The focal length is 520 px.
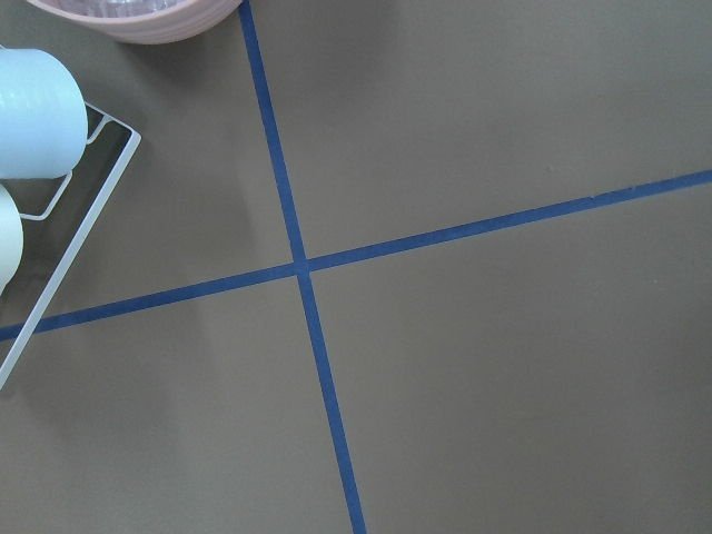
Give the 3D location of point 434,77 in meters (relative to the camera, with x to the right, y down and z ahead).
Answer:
(0.060, -0.149, 0.401)

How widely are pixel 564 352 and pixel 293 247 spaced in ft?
0.727

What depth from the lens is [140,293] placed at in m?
0.389

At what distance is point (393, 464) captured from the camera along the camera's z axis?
1.275 feet

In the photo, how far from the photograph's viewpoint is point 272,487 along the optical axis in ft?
1.266

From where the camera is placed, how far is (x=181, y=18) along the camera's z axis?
312 millimetres

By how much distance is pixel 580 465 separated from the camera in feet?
1.284

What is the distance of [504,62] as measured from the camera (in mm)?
403

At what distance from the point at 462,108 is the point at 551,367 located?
8.28 inches

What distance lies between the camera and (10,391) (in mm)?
385

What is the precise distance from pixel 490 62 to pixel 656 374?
272 millimetres

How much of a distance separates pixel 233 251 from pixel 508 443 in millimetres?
254

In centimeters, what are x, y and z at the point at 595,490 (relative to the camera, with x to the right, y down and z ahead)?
(18.1, 16.7, 39.1)

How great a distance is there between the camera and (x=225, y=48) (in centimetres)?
39.8

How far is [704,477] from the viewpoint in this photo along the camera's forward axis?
0.393 m

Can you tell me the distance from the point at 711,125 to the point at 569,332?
20.0 centimetres

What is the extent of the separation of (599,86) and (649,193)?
0.302 feet

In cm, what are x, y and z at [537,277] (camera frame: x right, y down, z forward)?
(13.9, 0.6, 39.7)
